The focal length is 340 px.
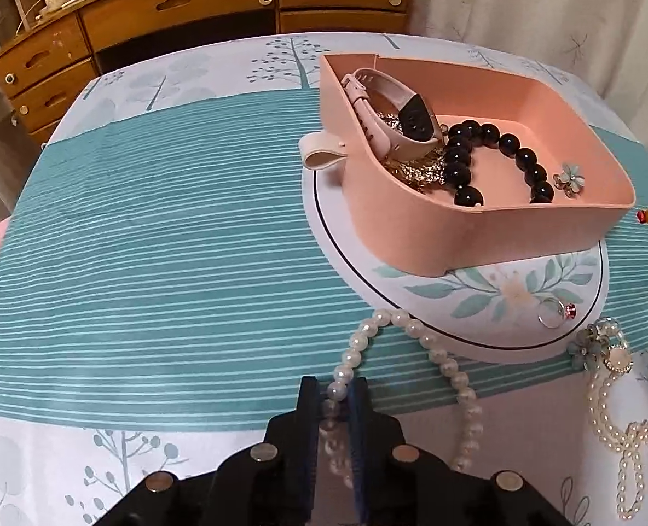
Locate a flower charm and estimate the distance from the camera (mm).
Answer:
(590, 348), 134 mm

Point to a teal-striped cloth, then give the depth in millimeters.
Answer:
[165,272], 153 millimeters

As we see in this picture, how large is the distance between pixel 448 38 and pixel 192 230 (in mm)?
758

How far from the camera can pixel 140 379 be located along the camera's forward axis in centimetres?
12.5

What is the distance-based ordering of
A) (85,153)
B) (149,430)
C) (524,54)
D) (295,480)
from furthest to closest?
(524,54), (85,153), (149,430), (295,480)

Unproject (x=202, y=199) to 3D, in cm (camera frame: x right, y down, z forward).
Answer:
(-6.7, -3.7, 17.7)

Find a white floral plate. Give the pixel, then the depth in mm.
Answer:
(471, 288), 151 mm

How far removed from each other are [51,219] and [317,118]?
19.7 cm

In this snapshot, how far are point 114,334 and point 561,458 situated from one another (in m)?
0.220

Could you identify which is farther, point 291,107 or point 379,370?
point 291,107

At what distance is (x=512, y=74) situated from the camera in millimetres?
190

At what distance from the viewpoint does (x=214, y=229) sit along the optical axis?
6.53 inches

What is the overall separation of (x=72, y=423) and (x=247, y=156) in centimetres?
17.5

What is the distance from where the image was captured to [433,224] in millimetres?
122

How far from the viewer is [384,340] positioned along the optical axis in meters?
0.137

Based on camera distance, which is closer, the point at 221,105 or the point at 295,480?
the point at 295,480

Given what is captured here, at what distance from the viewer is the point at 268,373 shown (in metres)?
0.129

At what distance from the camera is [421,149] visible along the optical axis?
0.550 feet

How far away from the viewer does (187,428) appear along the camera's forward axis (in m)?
0.116

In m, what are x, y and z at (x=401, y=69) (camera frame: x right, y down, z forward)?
(0.049, -0.126, 0.187)

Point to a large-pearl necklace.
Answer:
(444, 359)

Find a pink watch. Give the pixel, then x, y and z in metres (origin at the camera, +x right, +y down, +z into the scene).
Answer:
[383,96], at (0.038, -0.111, 0.200)

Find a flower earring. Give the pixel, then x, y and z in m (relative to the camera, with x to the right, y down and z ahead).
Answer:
[569, 175], at (0.168, -0.066, 0.183)
